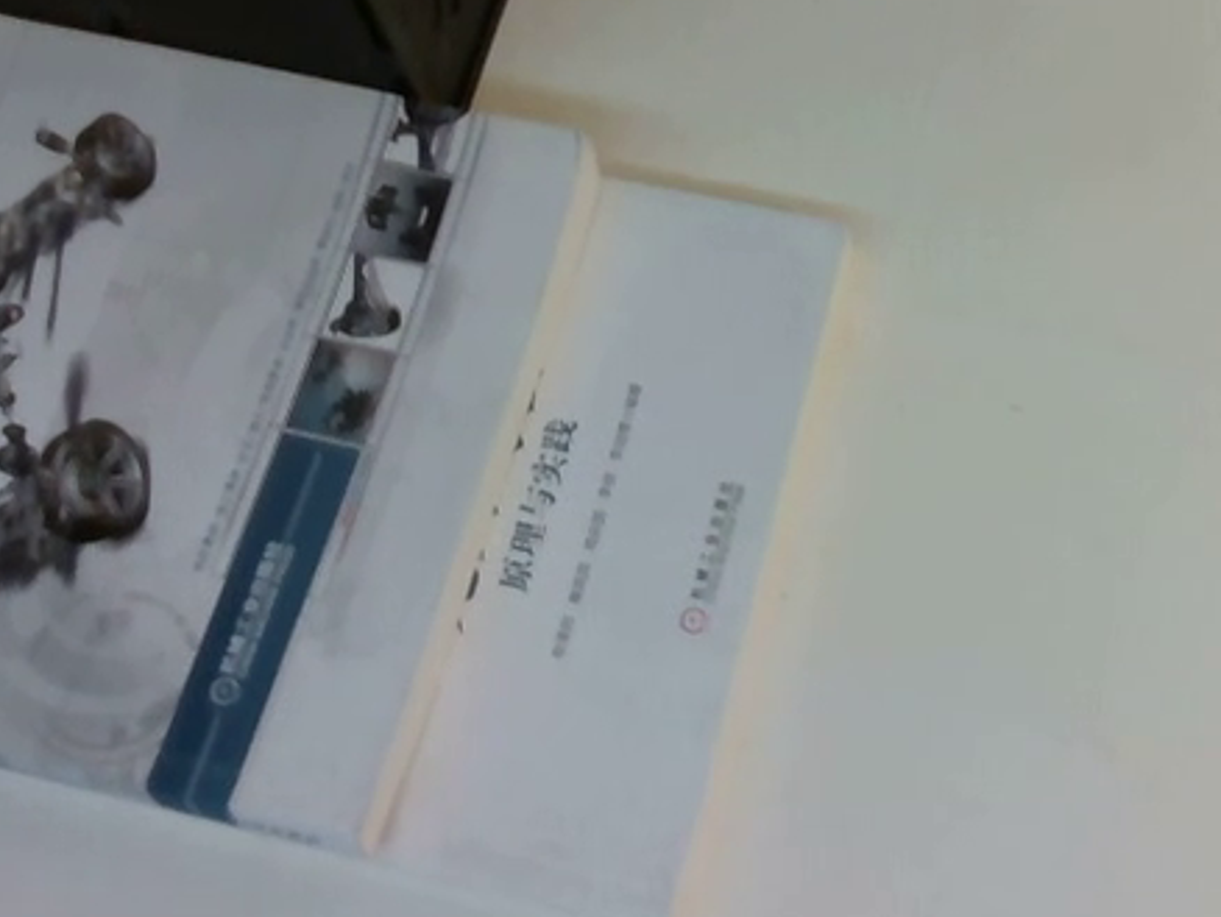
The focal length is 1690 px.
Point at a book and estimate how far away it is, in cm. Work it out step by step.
Position in the image: (235, 313)
Edges: (115, 790), (261, 72)
Apparent size = √((261 − 115)² + (790 − 72)²) = 733 px
Actual size ≈ 19.1 cm
Distance = focal length × actual size ÷ apparent size = 1690 × 19.1 ÷ 733 = 44.0 cm
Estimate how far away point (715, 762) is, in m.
0.409
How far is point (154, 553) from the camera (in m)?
0.418
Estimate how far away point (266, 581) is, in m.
0.417
